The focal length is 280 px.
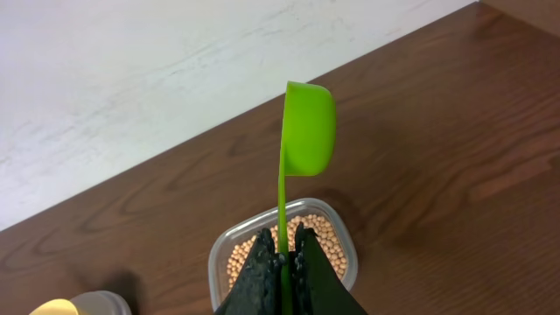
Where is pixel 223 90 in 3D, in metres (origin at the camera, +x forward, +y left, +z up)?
(0.553, 0.105, 0.128)

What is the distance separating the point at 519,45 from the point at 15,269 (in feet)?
3.253

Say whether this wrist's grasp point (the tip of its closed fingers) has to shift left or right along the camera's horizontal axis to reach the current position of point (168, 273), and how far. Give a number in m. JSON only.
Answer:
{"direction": "left", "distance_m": 0.164}

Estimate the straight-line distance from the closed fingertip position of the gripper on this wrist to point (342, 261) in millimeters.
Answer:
227

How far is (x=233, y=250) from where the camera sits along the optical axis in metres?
0.349

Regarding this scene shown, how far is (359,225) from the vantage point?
0.371m

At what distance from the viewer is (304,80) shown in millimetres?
587

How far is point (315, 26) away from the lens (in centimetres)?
51.6

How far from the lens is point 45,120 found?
497 mm

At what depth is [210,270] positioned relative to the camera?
322 millimetres

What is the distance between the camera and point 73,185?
605 millimetres

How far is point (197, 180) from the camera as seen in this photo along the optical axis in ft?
1.715

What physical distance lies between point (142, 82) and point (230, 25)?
0.185 meters

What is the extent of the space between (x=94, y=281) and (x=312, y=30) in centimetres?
57.5

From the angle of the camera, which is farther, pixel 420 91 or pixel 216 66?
pixel 216 66

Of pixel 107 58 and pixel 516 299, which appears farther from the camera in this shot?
pixel 107 58

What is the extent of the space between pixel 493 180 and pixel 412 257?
0.142 metres

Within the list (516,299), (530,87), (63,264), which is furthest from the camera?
(63,264)

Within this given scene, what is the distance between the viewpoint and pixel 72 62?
0.449 meters

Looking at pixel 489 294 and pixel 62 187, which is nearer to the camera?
pixel 489 294

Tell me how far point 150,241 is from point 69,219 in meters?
0.243

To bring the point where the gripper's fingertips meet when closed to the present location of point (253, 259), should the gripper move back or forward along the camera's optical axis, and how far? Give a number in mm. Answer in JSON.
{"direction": "back", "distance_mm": 18}

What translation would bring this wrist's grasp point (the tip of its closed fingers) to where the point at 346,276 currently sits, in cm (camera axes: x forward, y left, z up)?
(18.0, -6.7, -8.3)

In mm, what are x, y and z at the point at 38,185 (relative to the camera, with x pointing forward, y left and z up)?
(582, 494, -60)

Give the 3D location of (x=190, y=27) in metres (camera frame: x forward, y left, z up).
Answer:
(0.462, 0.142, 0.211)

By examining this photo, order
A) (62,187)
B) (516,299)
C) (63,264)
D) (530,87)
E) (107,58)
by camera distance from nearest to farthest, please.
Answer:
(516,299)
(530,87)
(107,58)
(63,264)
(62,187)

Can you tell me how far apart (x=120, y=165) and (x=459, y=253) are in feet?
2.033
